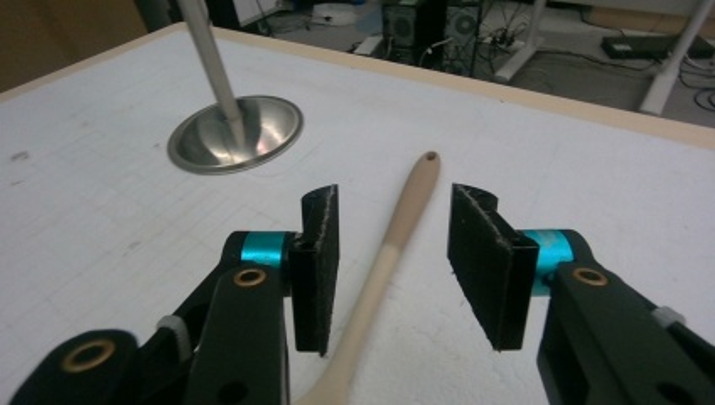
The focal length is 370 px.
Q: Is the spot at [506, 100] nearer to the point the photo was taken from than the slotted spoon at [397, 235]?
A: no
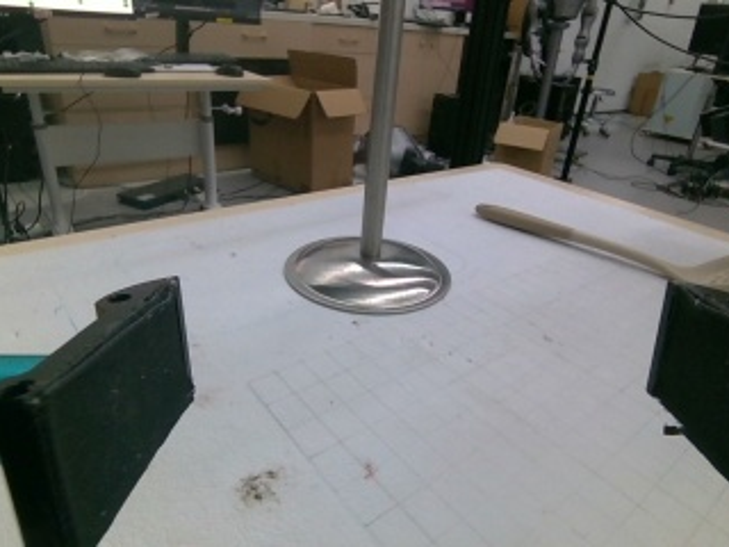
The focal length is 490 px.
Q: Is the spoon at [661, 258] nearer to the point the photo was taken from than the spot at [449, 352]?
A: no
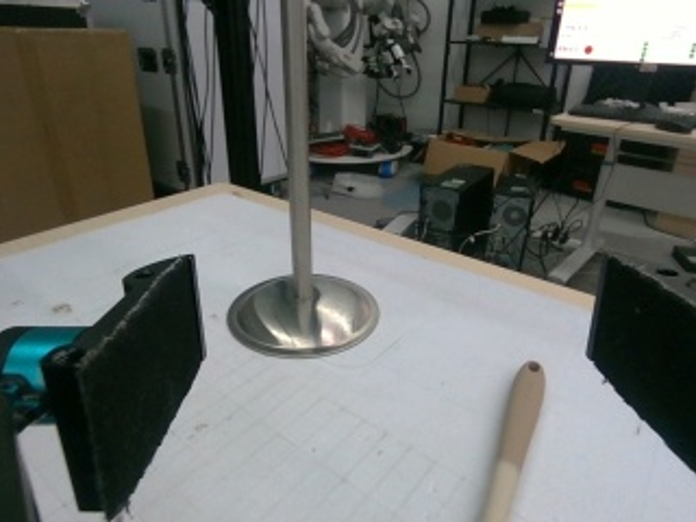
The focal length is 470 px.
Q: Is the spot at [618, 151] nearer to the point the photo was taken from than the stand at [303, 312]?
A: no
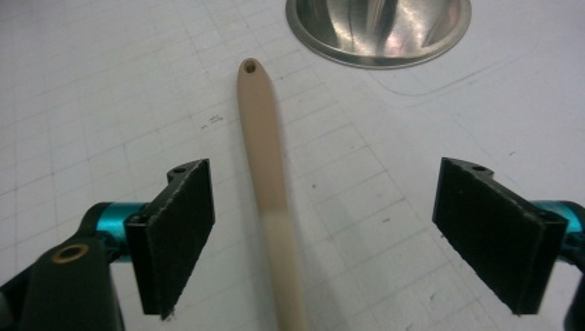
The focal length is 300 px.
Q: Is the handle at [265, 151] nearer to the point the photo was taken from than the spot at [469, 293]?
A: no
